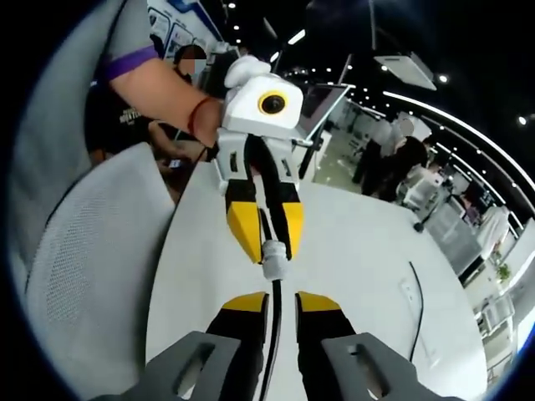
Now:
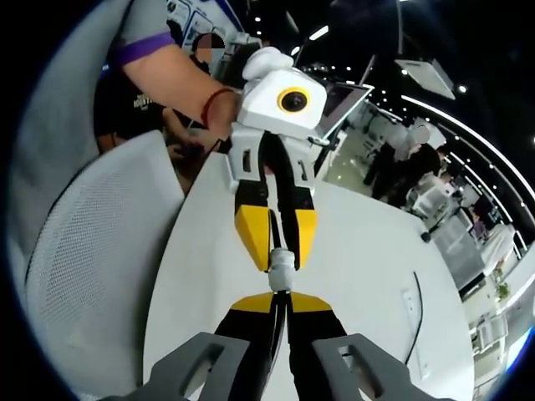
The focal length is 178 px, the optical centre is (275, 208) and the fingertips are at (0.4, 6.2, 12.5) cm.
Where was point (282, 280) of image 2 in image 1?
[275, 269]
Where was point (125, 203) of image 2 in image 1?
[119, 214]
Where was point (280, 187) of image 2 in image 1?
[267, 185]
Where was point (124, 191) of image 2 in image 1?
[118, 202]
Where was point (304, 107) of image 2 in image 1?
[283, 108]
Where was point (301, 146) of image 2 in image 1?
[283, 145]
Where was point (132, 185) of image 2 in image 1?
[124, 197]
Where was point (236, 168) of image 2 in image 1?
[224, 169]
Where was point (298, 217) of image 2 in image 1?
[285, 210]
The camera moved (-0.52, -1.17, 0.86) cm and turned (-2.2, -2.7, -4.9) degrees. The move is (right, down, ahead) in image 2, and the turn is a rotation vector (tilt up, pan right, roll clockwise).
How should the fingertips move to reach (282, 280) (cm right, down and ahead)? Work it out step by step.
In image 1: (275, 269)
Lens distortion: too large to triangulate
Depth ≈ 11.6 cm
Right of the camera ≈ 0.5 cm
Down from the camera ≈ 5.0 cm
From the fingertips = (right, down, depth) - fingertips = (0.5, 5.0, 11.6) - (0.4, 6.2, 12.5) = (0.1, -1.2, -0.9) cm
Between the fingers? maybe
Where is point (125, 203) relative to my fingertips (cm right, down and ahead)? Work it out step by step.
In image 1: (119, 214)
Lens distortion: too large to triangulate
Depth ≈ 20.4 cm
Right of the camera ≈ -23.4 cm
Down from the camera ≈ -0.7 cm
From the fingertips = (right, down, depth) - fingertips = (-23.4, -0.7, 20.4) - (0.4, 6.2, 12.5) = (-23.8, -6.9, 7.9) cm
Between the fingers? no
